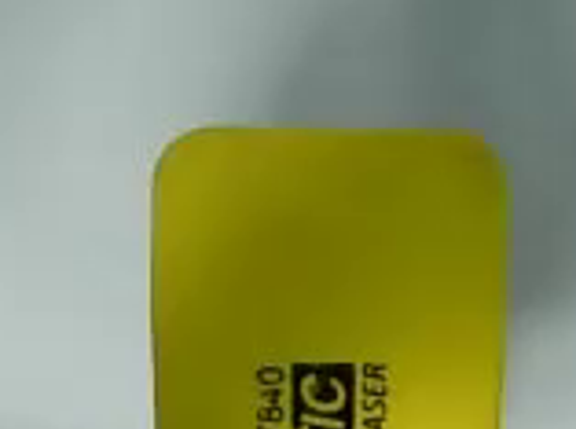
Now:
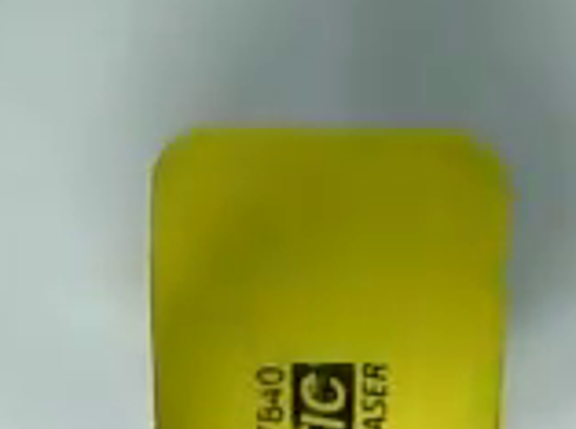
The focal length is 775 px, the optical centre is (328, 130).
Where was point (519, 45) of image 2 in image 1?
out of view
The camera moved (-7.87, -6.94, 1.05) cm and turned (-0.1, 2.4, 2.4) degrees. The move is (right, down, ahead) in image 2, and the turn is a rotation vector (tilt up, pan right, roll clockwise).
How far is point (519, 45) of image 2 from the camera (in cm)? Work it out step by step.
Match in image 1: out of view, so can't triangulate
Depth by eye ≈ 17.0 cm
